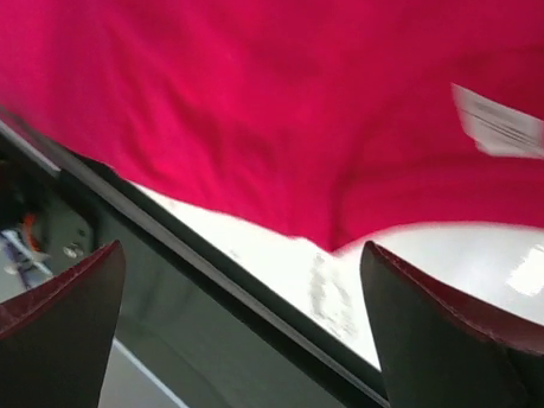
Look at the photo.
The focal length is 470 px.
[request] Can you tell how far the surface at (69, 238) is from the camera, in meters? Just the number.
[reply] 0.34
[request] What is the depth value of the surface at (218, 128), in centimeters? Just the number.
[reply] 23
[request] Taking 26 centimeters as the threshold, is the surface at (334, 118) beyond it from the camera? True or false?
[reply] False.
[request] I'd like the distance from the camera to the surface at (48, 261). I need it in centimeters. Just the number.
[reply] 37
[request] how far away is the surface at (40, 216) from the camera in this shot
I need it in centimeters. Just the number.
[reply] 35
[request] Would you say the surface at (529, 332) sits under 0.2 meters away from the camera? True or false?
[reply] True.
